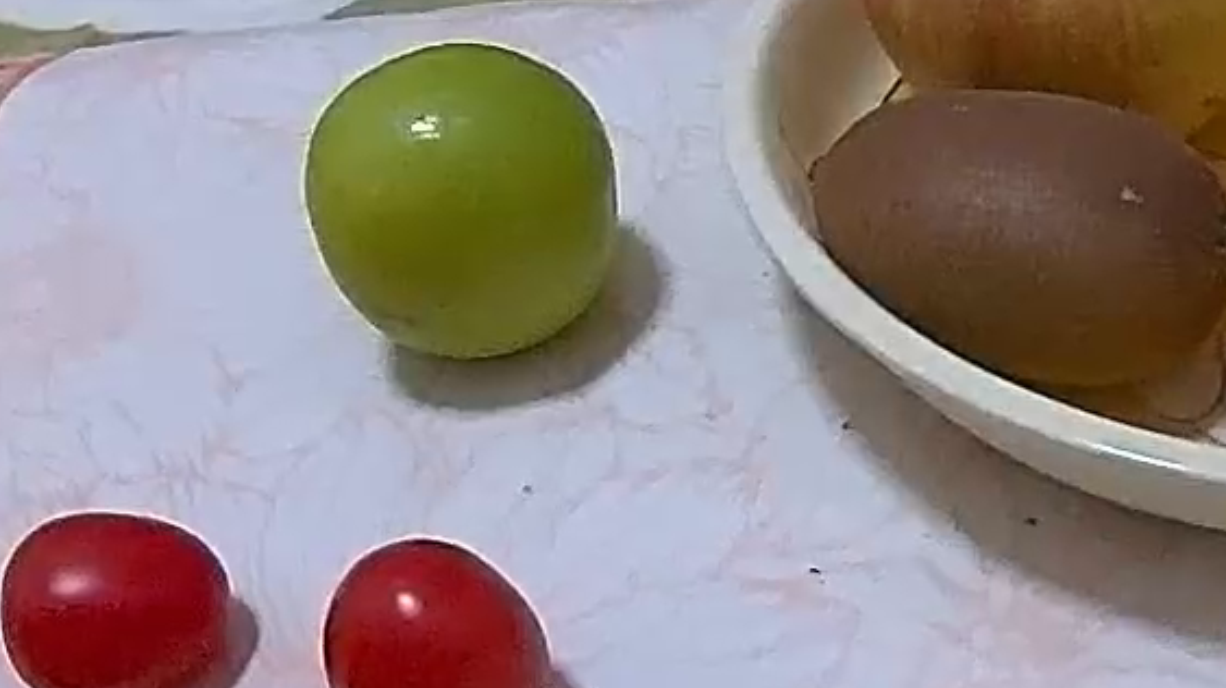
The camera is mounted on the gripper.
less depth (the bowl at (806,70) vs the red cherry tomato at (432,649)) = The red cherry tomato
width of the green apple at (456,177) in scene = 5.1 centimetres
